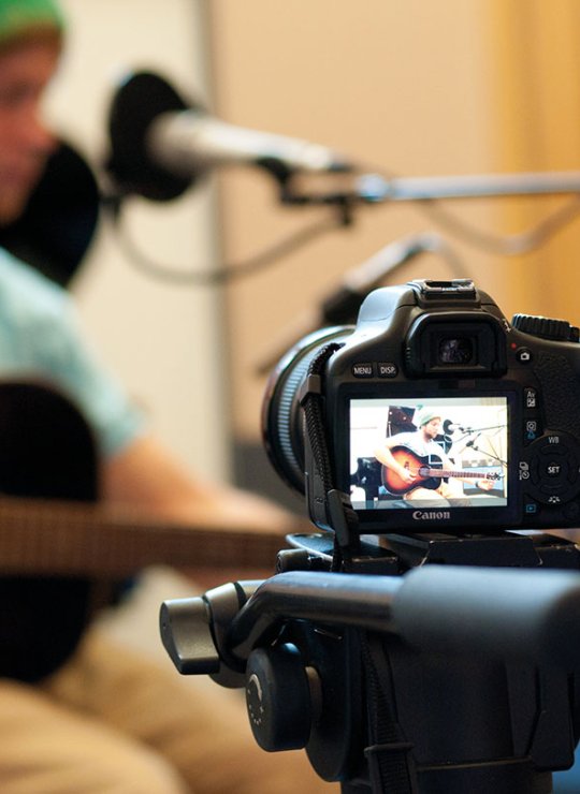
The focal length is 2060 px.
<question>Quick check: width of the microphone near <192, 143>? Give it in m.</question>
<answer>0.08 m</answer>
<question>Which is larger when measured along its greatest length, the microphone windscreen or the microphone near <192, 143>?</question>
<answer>The microphone</answer>
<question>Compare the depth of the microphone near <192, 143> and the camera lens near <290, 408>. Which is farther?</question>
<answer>The microphone</answer>
